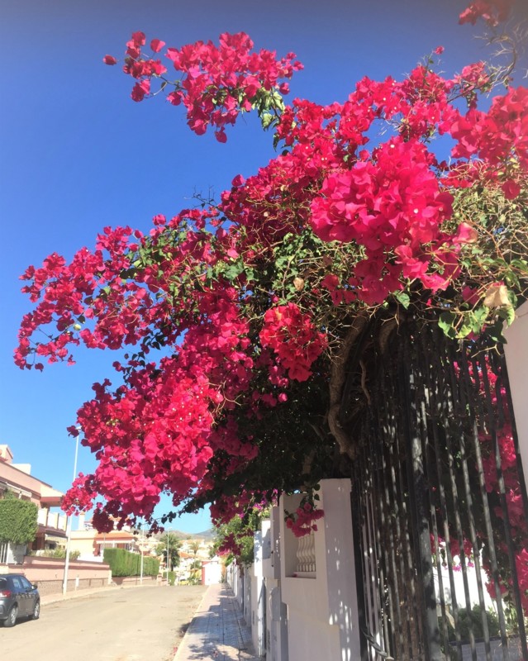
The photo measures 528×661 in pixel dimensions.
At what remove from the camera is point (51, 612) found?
2333 centimetres

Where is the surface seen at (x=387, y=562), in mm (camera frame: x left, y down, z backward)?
(-738, 1380, -3344)

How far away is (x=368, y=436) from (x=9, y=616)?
17884 mm

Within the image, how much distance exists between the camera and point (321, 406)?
5043 millimetres

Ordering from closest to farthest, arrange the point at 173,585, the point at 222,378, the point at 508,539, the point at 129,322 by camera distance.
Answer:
the point at 508,539
the point at 222,378
the point at 129,322
the point at 173,585

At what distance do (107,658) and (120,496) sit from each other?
1105 cm

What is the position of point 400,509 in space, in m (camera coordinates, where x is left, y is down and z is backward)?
(-0.75, 0.99, -3.09)

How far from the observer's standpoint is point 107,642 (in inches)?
564

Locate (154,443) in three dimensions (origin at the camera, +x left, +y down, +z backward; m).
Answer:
(0.55, 0.57, -2.82)

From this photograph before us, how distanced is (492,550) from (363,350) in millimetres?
1806

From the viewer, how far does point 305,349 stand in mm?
2986

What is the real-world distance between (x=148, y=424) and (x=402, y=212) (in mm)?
2008

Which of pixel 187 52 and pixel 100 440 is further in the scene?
pixel 100 440

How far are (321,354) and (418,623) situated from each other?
1.86m

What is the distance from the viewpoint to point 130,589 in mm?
45719

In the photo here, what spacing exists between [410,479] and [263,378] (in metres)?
1.87

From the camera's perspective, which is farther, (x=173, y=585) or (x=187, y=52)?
(x=173, y=585)

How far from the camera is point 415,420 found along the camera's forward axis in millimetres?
2742

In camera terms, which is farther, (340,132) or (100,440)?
(100,440)

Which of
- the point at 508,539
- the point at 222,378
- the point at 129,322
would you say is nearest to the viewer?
the point at 508,539

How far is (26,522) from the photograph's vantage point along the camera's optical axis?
28438 mm

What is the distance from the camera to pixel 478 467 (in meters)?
2.17

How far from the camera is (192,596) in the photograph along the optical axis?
117 ft
